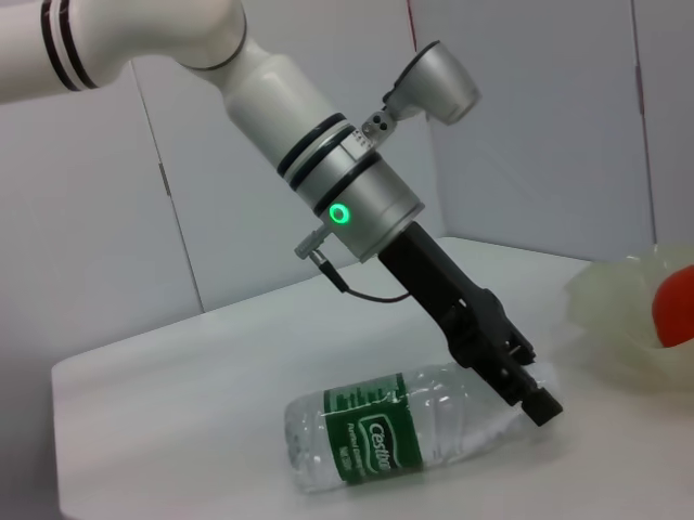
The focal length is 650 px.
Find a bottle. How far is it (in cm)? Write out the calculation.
Position in the image: (427, 417)
Endpoints: (288, 450), (503, 400)
Span in the image = √((503 − 288)² + (450 − 400)²) = 221 px
Actual span ≈ 14.3 cm
Depth = focal length × actual span ÷ span in the image = 650 × 14.3 ÷ 221 = 42.1 cm
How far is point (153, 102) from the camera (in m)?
0.82
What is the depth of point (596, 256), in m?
0.77
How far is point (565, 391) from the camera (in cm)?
49.0
